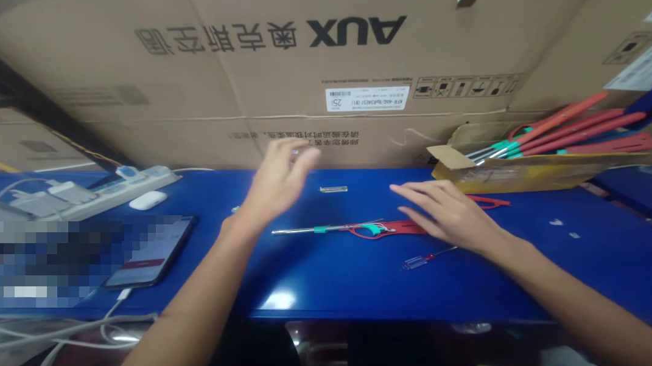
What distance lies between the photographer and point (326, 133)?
0.432 metres

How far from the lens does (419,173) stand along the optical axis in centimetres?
48.0

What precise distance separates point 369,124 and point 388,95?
0.235 ft

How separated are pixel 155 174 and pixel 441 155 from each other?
0.639m

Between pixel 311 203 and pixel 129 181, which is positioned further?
pixel 129 181

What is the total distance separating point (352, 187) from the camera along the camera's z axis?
1.427 ft

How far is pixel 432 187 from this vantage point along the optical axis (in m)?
0.242

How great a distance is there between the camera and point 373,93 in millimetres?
357

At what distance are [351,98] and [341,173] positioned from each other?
208 millimetres

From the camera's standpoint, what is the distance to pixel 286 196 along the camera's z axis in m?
0.233

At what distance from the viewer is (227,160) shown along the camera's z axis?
1.674 ft

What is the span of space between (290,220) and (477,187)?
38.4 centimetres

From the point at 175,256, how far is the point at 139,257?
0.169 ft

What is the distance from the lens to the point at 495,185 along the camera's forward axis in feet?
1.219

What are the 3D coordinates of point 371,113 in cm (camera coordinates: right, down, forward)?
(9.0, -17.6, 38.8)

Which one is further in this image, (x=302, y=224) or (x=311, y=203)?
(x=311, y=203)

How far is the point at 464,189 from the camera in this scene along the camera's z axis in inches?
15.16

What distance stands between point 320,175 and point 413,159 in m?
0.236

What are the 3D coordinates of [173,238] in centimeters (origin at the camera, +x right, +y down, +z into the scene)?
(-25.8, 12.7, 33.8)

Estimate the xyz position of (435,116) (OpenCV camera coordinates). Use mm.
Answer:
(213, -170, 383)

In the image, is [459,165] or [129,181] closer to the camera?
[459,165]
